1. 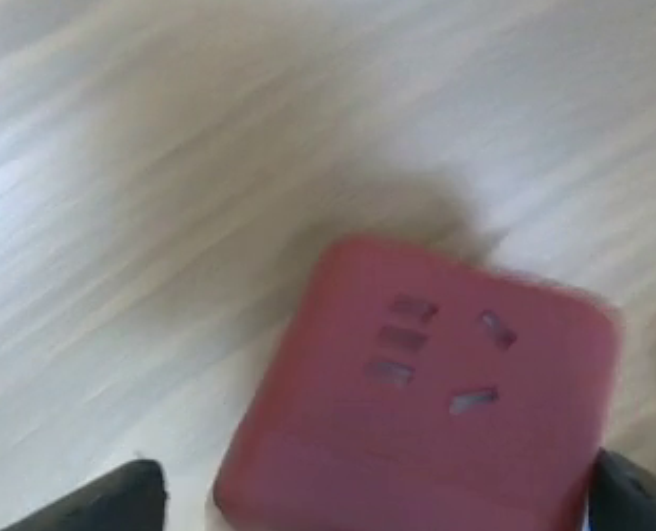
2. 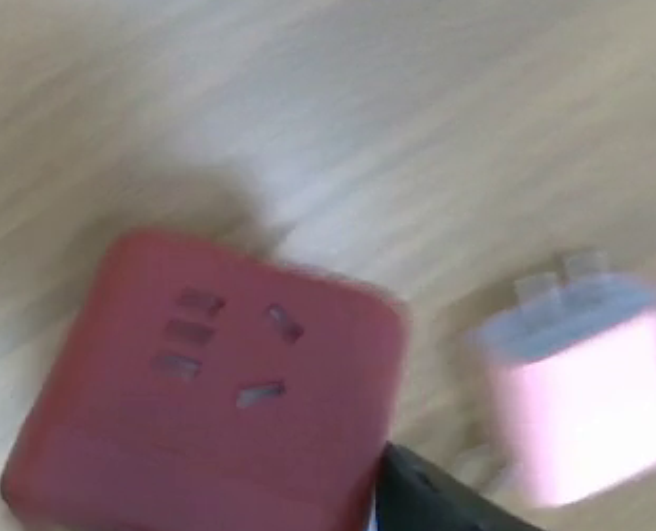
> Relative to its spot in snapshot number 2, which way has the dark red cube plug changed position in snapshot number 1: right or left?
right
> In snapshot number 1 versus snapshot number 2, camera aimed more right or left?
left
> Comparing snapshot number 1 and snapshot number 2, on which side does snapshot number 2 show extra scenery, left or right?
right
